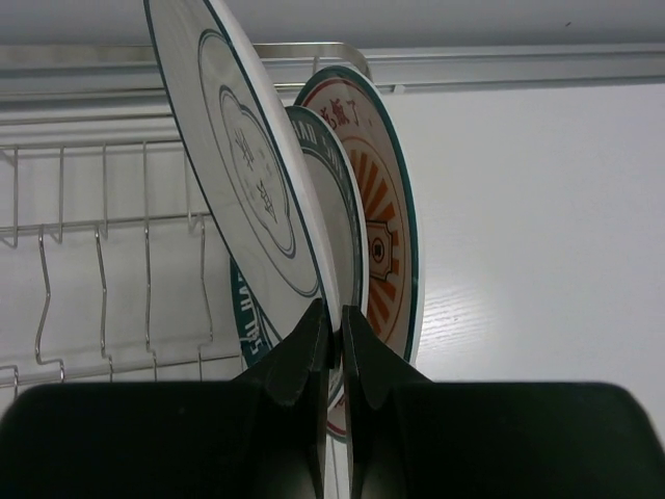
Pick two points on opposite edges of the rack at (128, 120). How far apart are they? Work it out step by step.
Actual size ≈ 23.2 cm
Edges: (109, 90), (120, 372)
Size in the image = √((120 - 109)² + (372 - 90)²) = 282 px
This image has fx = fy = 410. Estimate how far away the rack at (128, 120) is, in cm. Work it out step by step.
Distance = focal length · actual size / size in the image = 410 · 23.2 / 282 = 33.7 cm
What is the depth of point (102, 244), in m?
0.321
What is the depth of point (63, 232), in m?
0.319
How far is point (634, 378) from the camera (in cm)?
36.9
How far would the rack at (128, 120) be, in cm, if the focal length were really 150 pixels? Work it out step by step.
Distance = focal length · actual size / size in the image = 150 · 23.2 / 282 = 12.3 cm
